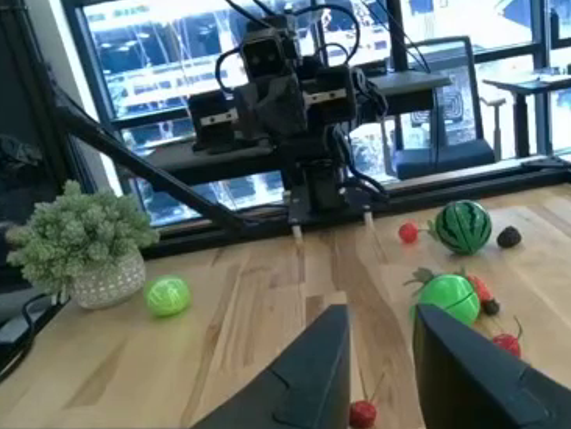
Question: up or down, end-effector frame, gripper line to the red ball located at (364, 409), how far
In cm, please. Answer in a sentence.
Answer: Viewed through the wrist-mounted camera, the red ball located at (364, 409) is displaced vertically from the gripper's boresight by 17.8 cm down.

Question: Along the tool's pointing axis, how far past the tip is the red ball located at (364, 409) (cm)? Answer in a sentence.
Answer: The approach-axis offset between the TCP and the red ball located at (364, 409) is 19.1 cm.

